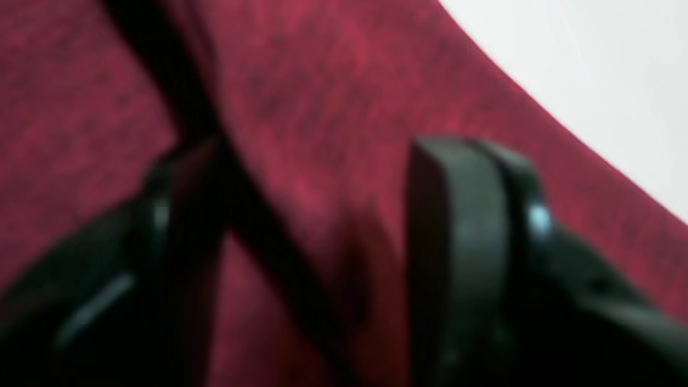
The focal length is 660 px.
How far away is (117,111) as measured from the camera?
124mm

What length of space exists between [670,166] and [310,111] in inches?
4.41

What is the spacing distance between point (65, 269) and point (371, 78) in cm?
8.2

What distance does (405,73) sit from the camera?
0.491ft

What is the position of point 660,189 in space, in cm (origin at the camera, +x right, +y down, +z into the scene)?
(8.7, -0.1, 18.4)

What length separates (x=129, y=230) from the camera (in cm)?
8.6

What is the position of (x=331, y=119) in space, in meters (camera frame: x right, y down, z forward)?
(-0.003, -0.015, 0.136)

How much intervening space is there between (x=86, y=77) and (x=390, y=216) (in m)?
0.065

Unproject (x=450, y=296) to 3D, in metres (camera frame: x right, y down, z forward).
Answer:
(0.014, 0.014, 0.087)

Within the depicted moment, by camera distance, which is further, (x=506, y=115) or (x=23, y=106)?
(x=506, y=115)

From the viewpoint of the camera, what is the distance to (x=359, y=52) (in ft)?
0.471

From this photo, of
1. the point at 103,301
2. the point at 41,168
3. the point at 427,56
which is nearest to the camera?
the point at 103,301

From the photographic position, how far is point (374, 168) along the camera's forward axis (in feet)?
0.456

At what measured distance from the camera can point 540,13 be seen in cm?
18.4

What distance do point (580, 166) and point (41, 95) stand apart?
12.3cm

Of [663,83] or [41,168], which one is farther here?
[663,83]

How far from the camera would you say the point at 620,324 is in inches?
2.91

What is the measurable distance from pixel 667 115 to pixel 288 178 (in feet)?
0.408

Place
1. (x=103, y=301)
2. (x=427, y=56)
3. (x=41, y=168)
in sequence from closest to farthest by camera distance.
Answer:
(x=103, y=301) < (x=41, y=168) < (x=427, y=56)

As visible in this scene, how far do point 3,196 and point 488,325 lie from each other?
3.27 inches

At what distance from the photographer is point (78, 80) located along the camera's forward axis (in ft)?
0.403

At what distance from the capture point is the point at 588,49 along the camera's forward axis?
0.617ft

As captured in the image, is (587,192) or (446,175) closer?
(446,175)
